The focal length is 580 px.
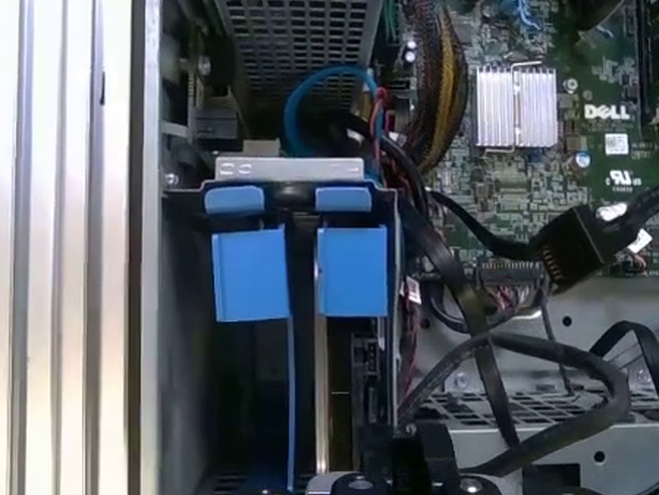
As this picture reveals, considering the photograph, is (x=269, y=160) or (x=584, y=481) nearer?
(x=269, y=160)

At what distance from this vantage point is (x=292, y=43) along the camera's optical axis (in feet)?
0.69

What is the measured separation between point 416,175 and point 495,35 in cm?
13.3

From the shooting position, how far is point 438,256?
20.7 cm

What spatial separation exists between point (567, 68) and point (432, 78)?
0.12 m

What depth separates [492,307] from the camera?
0.30 metres

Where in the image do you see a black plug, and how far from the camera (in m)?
(576,243), 0.119 m

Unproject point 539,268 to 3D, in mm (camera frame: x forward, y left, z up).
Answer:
(304, -112, -11)

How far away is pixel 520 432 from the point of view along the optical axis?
0.22 metres

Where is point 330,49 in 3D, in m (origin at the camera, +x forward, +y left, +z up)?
(0.217, -0.001, 0.073)

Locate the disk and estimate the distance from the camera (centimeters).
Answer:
(351, 276), 17.2 centimeters

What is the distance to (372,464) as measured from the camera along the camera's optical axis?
0.427 ft

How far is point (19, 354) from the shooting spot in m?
0.32

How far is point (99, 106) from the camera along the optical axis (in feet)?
1.10

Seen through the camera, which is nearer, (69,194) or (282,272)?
(282,272)

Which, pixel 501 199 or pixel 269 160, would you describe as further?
pixel 501 199

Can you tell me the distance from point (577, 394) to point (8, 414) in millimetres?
306

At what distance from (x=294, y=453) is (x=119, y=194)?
0.20m

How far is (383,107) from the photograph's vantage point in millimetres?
230
